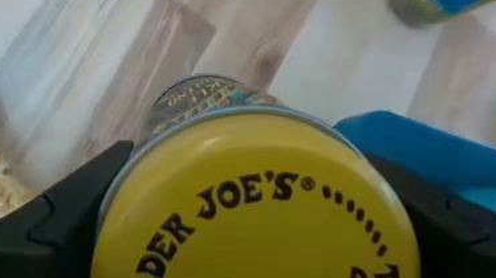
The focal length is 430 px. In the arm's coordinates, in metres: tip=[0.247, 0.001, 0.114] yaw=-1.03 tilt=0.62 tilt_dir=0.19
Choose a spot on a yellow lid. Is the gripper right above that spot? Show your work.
Yellow lid: at (253, 213)
Going straight down, the gripper lands at: (160, 175)
Offset right in the image ≈ -0.013 m, after correcting for the viewing angle (in raw pixels, the point is right of the landing spot)
Offset up in the image ≈ -0.011 m
Image right, in the arm's axes = (cos(yaw), sin(yaw)) = (cos(-1.03), sin(-1.03)) = (0.515, -0.857)
Image up, in the arm's axes = (-sin(yaw), cos(yaw)) = (0.857, 0.515)
Move = offset right × image right + offset up × image up = -0.013 × (0.515, -0.857) + (-0.011) × (0.857, 0.515) = (-0.016, 0.005) m
Target = tip + move = (0.247, 0.001) + (-0.016, 0.005) = (0.231, 0.006) m
Distance to move = √((-0.016)² + 0.005²) = 0.017 m
Lined up (within 0.02 m)? 0.017 < 0.02, so yes
